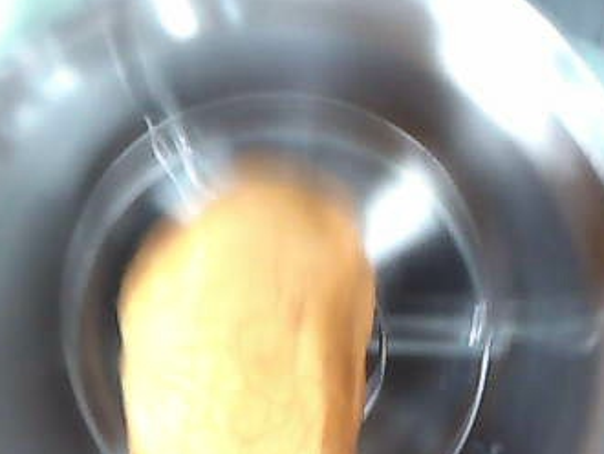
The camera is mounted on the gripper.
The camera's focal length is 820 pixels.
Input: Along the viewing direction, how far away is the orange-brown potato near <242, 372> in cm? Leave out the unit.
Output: 16.5
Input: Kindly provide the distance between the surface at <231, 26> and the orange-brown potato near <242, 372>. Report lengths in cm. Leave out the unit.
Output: 7.7
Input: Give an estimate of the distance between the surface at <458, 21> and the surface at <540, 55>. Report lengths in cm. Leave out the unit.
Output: 1.7
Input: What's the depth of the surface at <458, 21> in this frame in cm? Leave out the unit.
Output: 16.8
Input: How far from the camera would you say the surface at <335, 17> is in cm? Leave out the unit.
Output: 17.7
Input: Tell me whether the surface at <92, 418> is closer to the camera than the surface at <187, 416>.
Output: no
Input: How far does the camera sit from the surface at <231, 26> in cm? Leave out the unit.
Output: 18.5
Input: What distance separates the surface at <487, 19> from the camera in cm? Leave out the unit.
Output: 16.7
